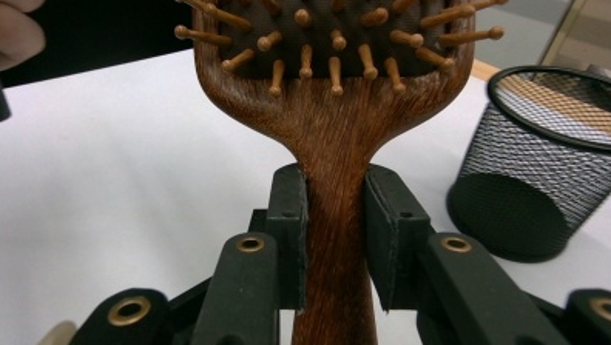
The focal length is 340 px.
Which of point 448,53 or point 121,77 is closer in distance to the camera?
point 448,53

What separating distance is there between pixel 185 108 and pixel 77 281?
199 mm

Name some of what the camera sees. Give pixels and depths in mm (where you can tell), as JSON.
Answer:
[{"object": "paddle hairbrush", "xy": [335, 241], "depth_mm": 88}, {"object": "mesh cup", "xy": [545, 164]}]

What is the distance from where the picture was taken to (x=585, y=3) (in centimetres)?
110.1

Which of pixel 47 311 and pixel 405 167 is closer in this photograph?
pixel 47 311

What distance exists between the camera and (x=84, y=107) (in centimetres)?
34.7

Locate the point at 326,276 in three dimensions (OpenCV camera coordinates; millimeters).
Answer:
(5, 27, 86)

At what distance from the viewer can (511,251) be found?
0.222 meters

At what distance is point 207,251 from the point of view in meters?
0.223

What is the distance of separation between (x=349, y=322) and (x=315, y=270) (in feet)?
0.051

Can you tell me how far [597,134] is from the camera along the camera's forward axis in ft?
0.656

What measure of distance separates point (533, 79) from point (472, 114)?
141mm

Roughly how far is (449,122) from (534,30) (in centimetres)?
120.8

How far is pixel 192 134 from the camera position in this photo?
0.317 meters

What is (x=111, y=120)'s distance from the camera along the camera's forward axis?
1.083ft

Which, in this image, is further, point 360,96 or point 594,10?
point 594,10

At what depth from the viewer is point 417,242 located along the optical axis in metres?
0.071

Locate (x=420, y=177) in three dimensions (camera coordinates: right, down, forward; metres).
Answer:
(0.096, 0.005, 0.281)
